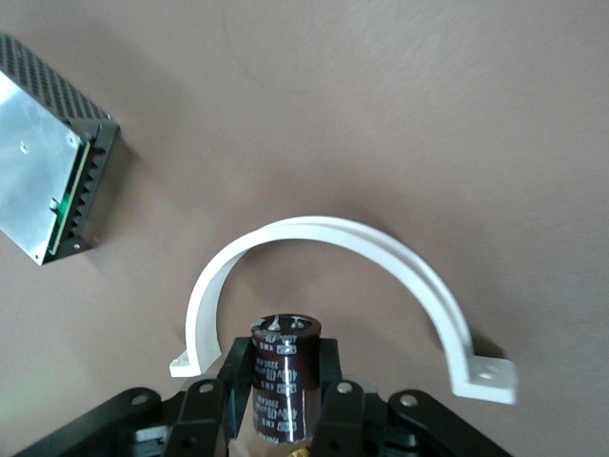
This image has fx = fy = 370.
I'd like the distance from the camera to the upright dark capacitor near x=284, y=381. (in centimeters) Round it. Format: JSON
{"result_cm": 15}
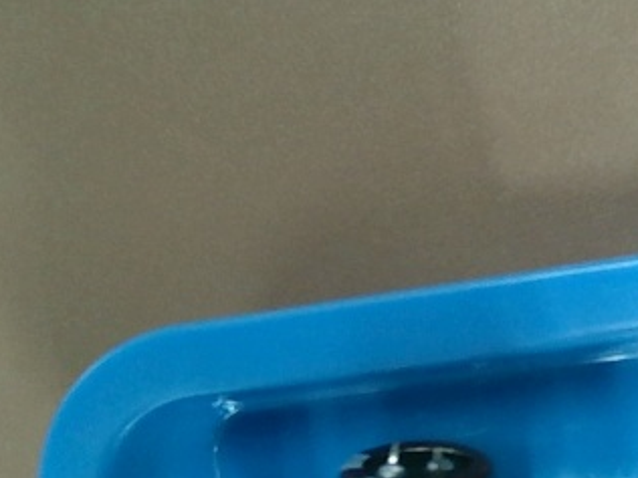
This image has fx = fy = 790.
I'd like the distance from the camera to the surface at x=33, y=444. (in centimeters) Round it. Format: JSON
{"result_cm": 20}
